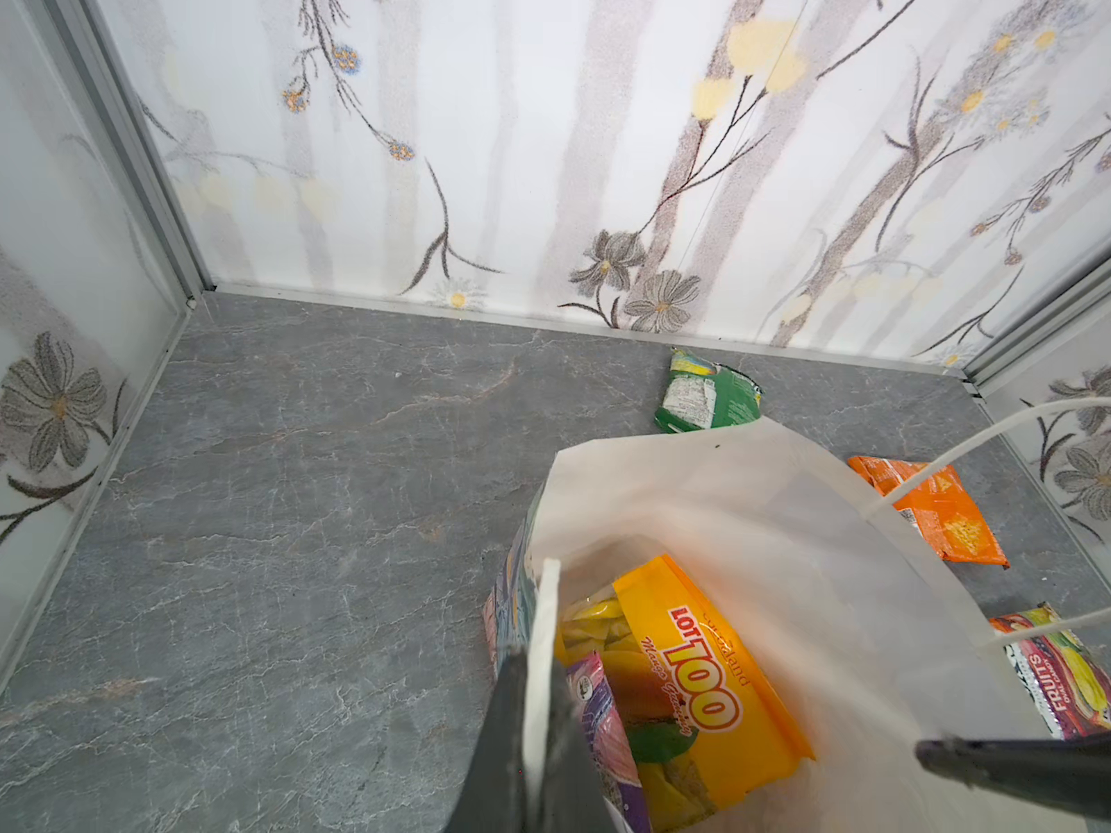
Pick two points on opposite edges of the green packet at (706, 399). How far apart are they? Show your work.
Real span ≈ 12.4 cm
Edges: (666, 389), (760, 414)
Span in the image = sqrt((760 - 666)^2 + (414 - 389)^2) = 97 px
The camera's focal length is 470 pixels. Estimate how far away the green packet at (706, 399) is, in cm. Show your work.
Depth = focal length * real span / span in the image = 470 * 12.4 / 97 = 60.1 cm
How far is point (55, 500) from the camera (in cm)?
40.0
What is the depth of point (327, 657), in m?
0.366
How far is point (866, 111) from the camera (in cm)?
49.0
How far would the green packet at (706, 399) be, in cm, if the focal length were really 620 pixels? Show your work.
Depth = focal length * real span / span in the image = 620 * 12.4 / 97 = 79.3 cm
